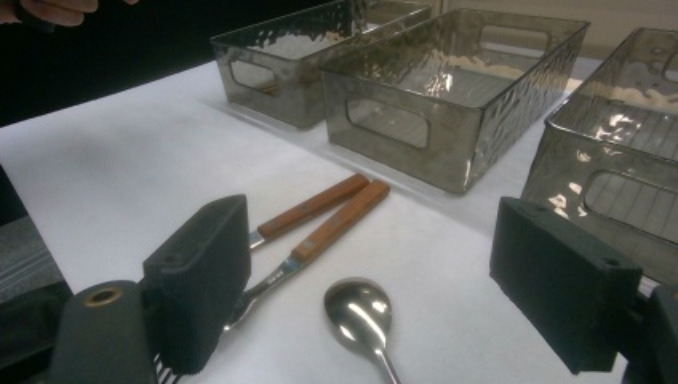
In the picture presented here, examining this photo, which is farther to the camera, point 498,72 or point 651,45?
point 498,72

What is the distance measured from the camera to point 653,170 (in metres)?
0.175

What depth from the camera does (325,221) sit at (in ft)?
0.825

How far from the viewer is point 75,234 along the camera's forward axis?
0.894 ft

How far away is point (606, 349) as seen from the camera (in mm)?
68

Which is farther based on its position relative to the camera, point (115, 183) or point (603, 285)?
point (115, 183)

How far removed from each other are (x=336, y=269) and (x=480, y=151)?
0.452 feet

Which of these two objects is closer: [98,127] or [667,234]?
[667,234]

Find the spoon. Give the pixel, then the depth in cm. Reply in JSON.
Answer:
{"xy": [360, 314], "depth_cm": 19.8}

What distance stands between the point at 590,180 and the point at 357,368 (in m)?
0.169

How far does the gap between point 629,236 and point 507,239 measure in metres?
0.165

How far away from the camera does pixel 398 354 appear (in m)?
0.185

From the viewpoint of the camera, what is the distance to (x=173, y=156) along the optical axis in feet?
1.164

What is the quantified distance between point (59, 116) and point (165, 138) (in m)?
0.178

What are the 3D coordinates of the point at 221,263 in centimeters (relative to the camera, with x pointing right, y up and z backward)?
(-2.6, -1.6, -7.7)

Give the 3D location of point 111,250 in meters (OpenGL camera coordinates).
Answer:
(-0.169, -0.043, -0.257)

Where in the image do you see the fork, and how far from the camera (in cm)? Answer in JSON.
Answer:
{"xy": [264, 288], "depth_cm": 21.5}

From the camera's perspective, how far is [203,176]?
0.323 m

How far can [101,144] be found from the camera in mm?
382
